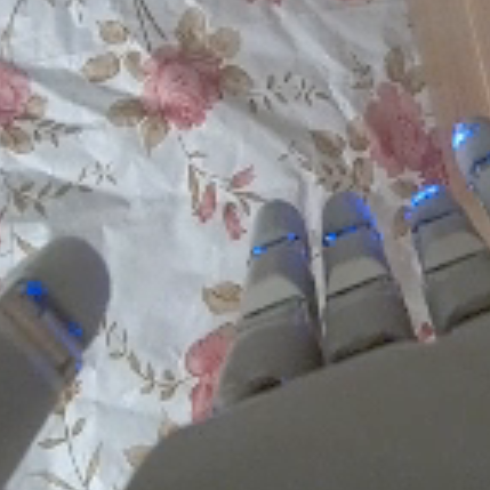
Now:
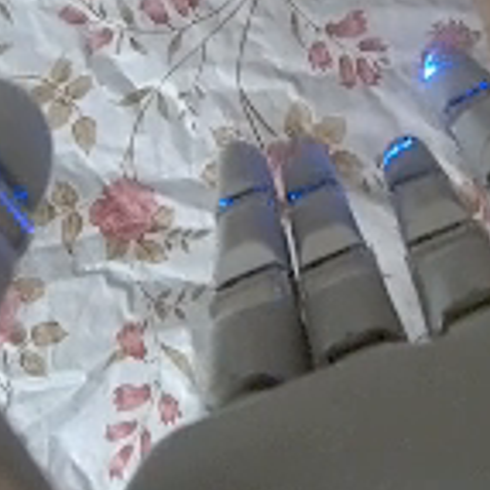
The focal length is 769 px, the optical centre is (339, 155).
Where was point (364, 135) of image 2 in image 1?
[259, 54]
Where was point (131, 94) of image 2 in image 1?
out of view
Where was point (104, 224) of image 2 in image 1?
out of view
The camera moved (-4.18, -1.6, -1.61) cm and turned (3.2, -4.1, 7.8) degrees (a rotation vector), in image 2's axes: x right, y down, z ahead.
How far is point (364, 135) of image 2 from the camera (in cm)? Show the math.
In image 1: (259, 54)
Lens distortion: small, but non-square pixels can throw off triangulation
Estimated depth ≈ 55.3 cm
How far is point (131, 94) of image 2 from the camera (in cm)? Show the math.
In image 1: out of view, so can't triangulate
Estimated depth ≈ 55.8 cm
